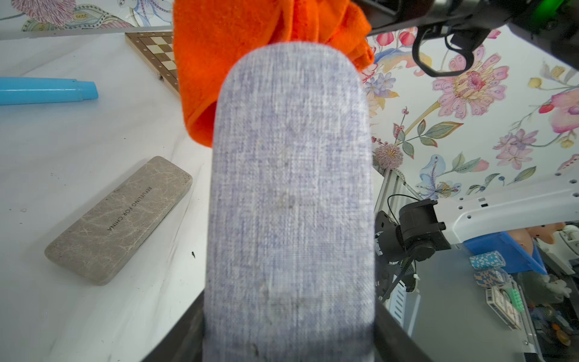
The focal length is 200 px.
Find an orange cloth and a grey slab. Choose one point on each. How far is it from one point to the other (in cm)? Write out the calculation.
Orange cloth: pixel (220, 29), depth ≈ 11.6 cm
Grey slab: pixel (95, 246), depth ≈ 22.6 cm
Offset across the image ≈ 23.3 cm
Depth offset = 22.6 - 11.6 = 11.0 cm
Total distance = √(offset across the image² + depth offset²) = √(23.3² + 11.0²) = 25.8 cm
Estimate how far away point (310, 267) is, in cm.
6.6
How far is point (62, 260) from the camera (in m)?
0.210
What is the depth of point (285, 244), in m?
0.066
